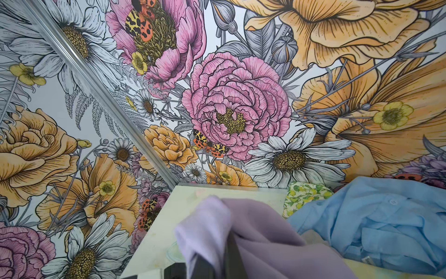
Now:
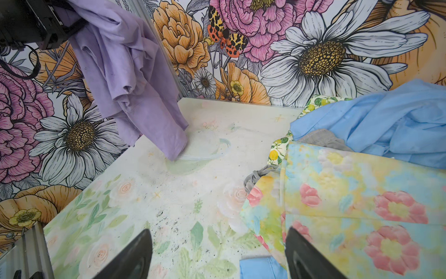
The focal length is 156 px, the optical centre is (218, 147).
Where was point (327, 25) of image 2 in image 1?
[286, 143]
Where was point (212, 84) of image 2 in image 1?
[202, 174]
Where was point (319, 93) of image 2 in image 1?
[295, 180]
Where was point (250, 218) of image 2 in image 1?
out of view
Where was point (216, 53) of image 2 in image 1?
[203, 154]
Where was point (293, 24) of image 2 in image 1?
[261, 141]
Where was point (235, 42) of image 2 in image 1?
[219, 149]
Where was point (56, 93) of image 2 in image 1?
[59, 233]
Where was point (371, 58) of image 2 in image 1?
[325, 161]
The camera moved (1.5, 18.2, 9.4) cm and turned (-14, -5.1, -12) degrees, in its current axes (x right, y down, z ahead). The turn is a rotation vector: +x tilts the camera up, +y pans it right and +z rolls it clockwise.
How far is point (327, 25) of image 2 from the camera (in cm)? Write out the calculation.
In image 1: (286, 143)
Lens distortion: small, but non-square pixels can throw off triangulation
Depth: about 35.4 cm
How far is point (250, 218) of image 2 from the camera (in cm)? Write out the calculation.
In image 1: out of view, so can't triangulate
Depth: about 29.3 cm
